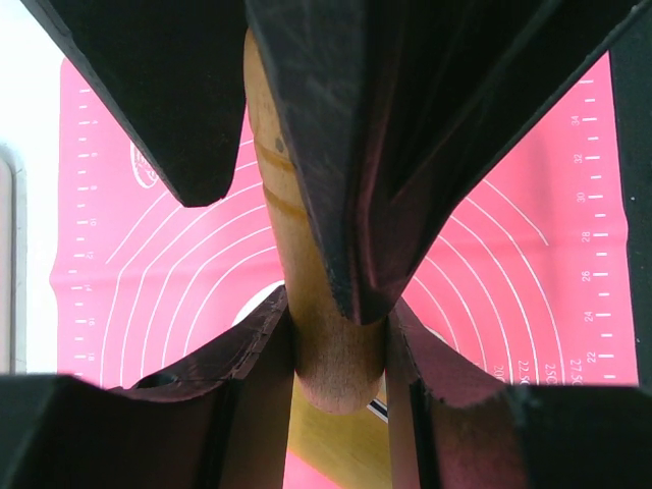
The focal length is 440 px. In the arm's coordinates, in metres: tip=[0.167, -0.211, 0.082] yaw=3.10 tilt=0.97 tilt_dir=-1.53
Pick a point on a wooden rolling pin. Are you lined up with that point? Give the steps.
Wooden rolling pin: pixel (344, 366)
Where the gripper would land if it went straight down: (365, 295)
Gap right in the picture ~ 0.011 m, after correcting for the viewing angle (in raw pixels, the point is left of the landing spot)
Gap up in the picture ~ -0.011 m
Picture right, in the arm's axes = (cos(yaw), sin(yaw)) = (cos(3.10), sin(3.10)) = (-0.999, 0.042)
Picture up, in the arm's axes = (-sin(yaw), cos(yaw)) = (-0.042, -0.999)
Move = gap right * picture right + gap up * picture up = 0.011 * (-0.999, 0.042) + (-0.011) * (-0.042, -0.999) = (-0.011, 0.011) m
Goal = tip + move = (0.167, -0.211) + (-0.011, 0.011) = (0.156, -0.200) m
Distance to move = sqrt((-0.011)**2 + 0.011**2) = 0.016 m
Lined up (within 0.02 m)? 0.016 < 0.02, so yes
